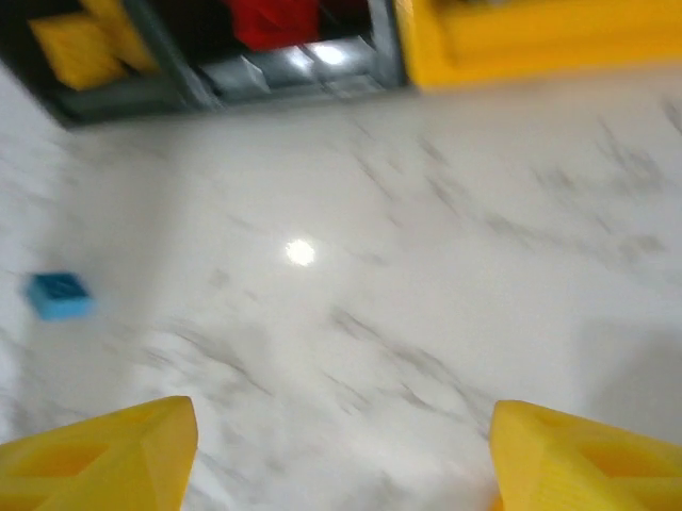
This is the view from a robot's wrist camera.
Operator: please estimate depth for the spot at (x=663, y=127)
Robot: Around 17.2 centimeters
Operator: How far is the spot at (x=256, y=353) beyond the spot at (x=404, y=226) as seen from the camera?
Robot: Around 3.9 centimeters
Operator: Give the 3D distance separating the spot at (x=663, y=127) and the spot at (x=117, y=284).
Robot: Around 33.4 centimeters
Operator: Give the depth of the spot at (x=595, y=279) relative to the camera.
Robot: Around 18.3 centimeters
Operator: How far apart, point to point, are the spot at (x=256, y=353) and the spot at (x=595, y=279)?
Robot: Around 18.6 centimeters
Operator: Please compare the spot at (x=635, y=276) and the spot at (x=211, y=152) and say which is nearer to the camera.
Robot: The spot at (x=635, y=276)
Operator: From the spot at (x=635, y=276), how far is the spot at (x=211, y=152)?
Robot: Around 23.9 centimeters
